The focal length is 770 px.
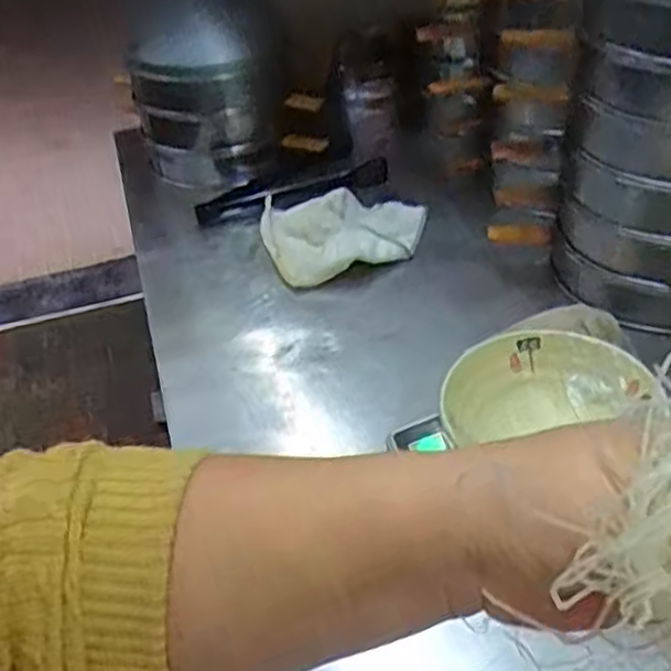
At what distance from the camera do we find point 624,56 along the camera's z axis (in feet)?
2.26

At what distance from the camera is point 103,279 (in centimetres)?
239.4

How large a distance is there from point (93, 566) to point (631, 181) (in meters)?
0.66

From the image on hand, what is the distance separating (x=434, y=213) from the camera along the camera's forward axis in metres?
1.04

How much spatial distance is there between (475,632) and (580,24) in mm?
571

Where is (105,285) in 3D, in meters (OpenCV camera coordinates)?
(-0.702, -0.152, 2.360)

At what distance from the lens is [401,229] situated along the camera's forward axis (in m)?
1.02

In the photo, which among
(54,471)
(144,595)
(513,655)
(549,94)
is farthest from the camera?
(549,94)

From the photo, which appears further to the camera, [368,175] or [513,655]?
[368,175]

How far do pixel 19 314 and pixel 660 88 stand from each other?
79.97 inches

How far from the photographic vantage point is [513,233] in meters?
0.93

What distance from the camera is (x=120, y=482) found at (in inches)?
11.39

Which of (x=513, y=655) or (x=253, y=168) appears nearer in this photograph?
(x=513, y=655)

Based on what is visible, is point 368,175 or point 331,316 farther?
point 368,175

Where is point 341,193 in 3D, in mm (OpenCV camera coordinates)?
(8, -196, 1060)

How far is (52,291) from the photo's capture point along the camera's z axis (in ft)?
7.63

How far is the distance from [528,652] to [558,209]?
20.64 inches

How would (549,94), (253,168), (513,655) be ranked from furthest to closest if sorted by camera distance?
1. (253,168)
2. (549,94)
3. (513,655)

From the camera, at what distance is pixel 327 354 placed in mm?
906

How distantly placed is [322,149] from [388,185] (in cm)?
11.1

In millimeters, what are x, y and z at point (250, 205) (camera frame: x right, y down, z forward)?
(-120, -184, 1093)

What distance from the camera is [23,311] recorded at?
2.30 metres

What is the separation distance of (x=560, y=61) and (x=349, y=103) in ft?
1.71
